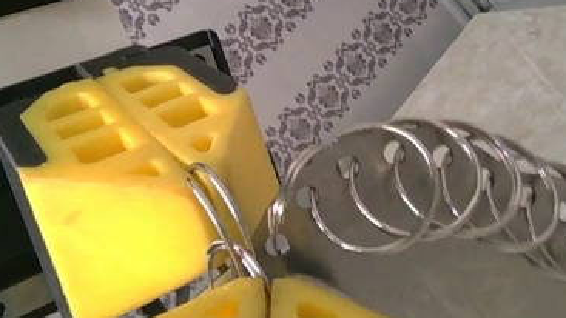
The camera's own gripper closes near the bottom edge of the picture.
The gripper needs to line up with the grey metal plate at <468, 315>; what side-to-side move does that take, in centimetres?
3.7 to the right
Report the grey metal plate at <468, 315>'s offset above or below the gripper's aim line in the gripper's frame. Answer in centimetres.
1.6 down
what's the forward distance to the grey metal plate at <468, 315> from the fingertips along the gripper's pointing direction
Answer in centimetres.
1.4
